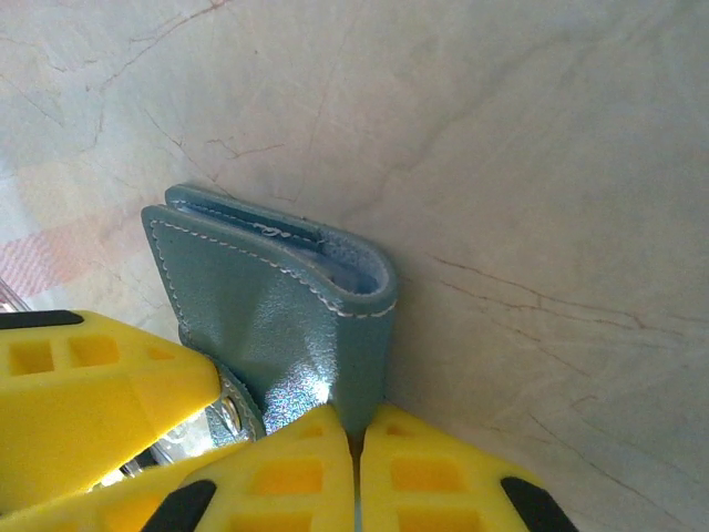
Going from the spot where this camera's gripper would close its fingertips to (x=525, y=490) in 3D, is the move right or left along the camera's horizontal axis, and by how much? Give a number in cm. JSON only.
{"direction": "right", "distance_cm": 2.3}

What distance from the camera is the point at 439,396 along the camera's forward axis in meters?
0.088

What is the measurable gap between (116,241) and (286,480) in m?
0.143

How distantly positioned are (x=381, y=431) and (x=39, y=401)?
0.240 ft

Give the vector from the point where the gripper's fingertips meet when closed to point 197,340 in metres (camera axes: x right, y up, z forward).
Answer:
(-0.042, 0.016, 0.022)

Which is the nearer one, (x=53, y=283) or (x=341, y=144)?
(x=341, y=144)

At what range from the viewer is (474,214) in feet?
0.215

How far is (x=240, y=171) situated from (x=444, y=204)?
0.172 ft

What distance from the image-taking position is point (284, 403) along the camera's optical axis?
98mm

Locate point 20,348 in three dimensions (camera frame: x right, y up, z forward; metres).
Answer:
(-0.075, -0.018, 0.098)

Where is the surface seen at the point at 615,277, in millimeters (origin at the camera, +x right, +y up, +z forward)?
(34, -1, 56)

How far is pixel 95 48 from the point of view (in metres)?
0.120

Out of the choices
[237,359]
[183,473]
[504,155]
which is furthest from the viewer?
[237,359]

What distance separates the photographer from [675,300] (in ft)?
0.172

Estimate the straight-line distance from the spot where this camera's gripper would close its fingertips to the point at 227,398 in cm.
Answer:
3.9

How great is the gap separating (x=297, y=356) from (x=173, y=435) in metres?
0.215

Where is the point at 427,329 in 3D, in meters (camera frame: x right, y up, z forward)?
(0.015, -0.012, 0.082)

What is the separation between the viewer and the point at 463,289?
0.239ft

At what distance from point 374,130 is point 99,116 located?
0.362 feet

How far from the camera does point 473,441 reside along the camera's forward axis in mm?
87

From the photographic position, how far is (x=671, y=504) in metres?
0.064

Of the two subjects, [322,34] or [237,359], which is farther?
[237,359]

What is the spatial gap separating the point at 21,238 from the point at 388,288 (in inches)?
13.38

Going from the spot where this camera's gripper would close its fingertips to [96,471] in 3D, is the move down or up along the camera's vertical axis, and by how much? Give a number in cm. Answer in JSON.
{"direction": "down", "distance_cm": 1.8}

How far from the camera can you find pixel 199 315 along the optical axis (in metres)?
0.107

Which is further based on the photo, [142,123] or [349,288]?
[142,123]

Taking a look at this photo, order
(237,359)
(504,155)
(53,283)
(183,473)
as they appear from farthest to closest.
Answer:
(53,283) → (237,359) → (183,473) → (504,155)
